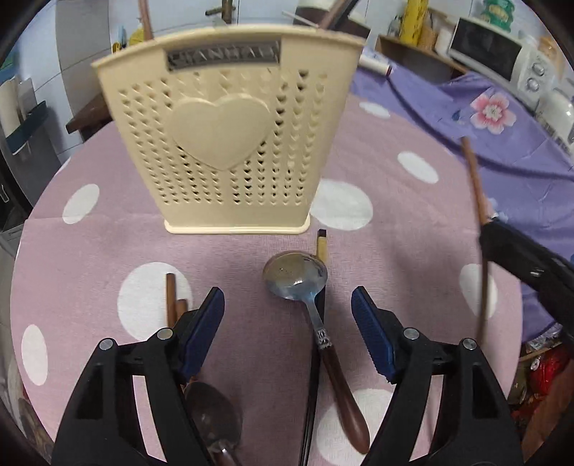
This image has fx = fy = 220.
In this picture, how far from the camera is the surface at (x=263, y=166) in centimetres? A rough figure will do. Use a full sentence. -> In camera coordinates, the surface at (x=263, y=166) has a depth of 13 cm.
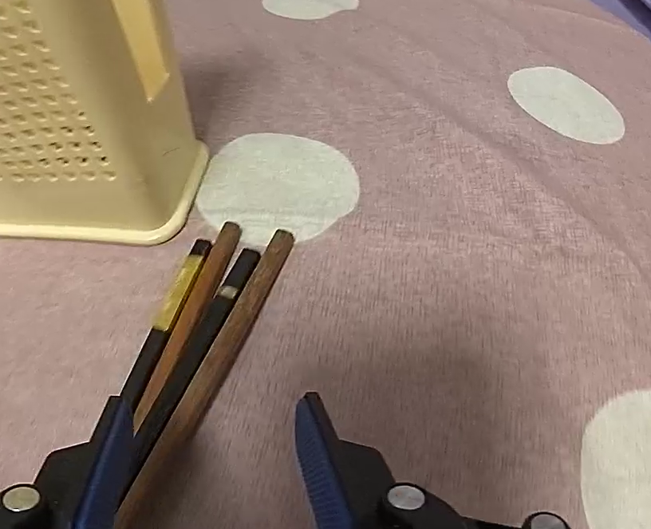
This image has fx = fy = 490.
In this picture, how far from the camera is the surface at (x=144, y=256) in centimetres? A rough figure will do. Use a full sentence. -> In camera coordinates, the surface at (x=144, y=256) has a depth of 19 cm.
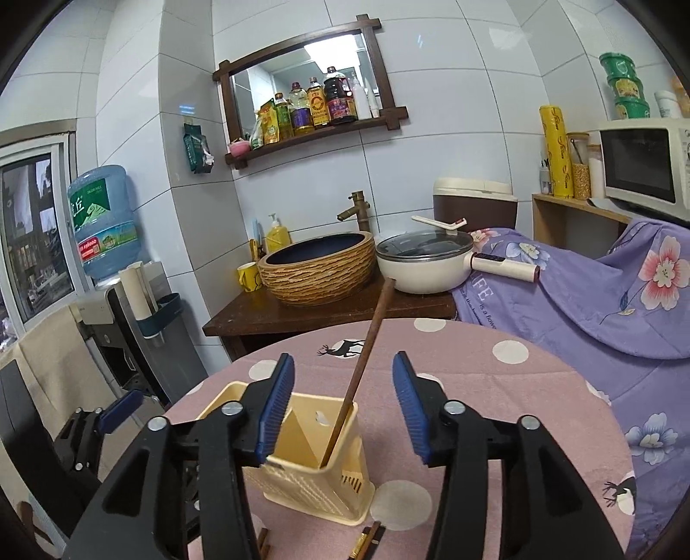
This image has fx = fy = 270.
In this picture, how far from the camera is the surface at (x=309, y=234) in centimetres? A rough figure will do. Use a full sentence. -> In camera coordinates, the surface at (x=309, y=234) has a depth of 110 cm.
